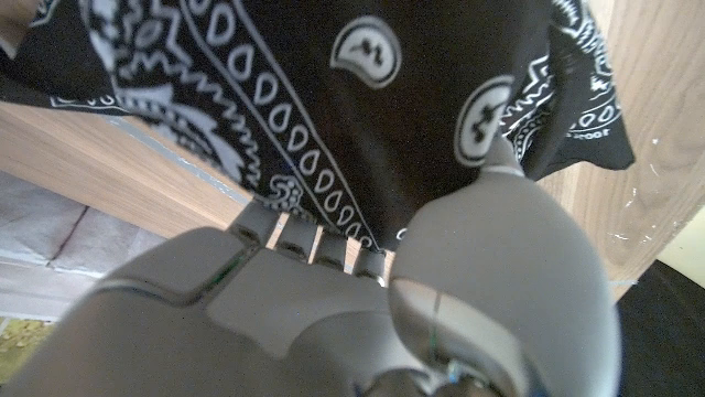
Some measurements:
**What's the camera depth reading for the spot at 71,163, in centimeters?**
About 23.6 centimetres

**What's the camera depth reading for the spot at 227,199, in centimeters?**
About 25.8 centimetres

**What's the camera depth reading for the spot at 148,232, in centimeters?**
About 33.9 centimetres

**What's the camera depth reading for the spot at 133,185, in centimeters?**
About 25.6 centimetres

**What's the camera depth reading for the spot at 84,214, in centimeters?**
About 31.5 centimetres

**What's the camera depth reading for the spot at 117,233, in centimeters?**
About 35.1 centimetres

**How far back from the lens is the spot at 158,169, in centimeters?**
About 23.2 centimetres

